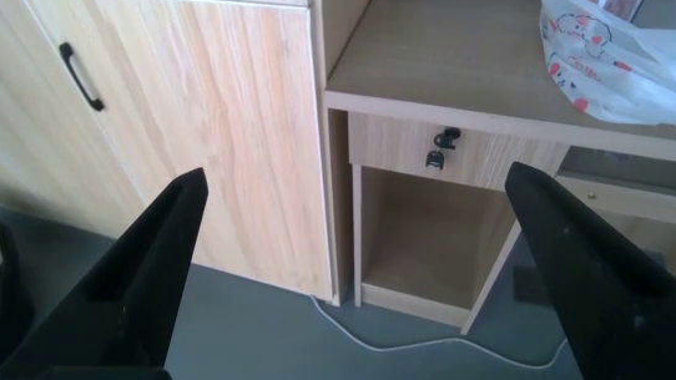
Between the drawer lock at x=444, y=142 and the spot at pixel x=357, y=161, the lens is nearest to the drawer lock at x=444, y=142.
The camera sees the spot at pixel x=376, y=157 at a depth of 60.4 centimeters.
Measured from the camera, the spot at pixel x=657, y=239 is 105.3 centimeters away.
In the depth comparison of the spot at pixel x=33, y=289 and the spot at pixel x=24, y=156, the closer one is the spot at pixel x=24, y=156.
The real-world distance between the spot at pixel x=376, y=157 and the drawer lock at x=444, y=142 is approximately 10.9 centimeters.
